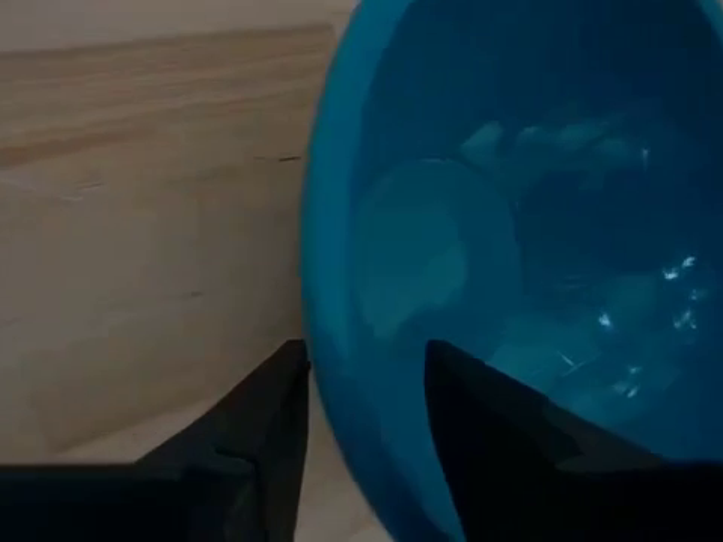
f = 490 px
[INFO] camera-to-pixel x=223, y=77 distance (centimetres): 13.5
[INFO] pixel x=189, y=246 ↔ pixel x=416, y=196 distance (centimetres): 6.8
[INFO] depth to pixel x=189, y=246 (centimetres): 12.9
[INFO] depth gap pixel x=601, y=220 vs pixel x=48, y=98 (centimetres): 5.5
[INFO] pixel x=416, y=196 depth estimate (centimetres): 14.9
[INFO] pixel x=375, y=301 depth (from camera) (centimetres): 13.9
[INFO] depth of pixel x=645, y=66 (centimetres): 14.9
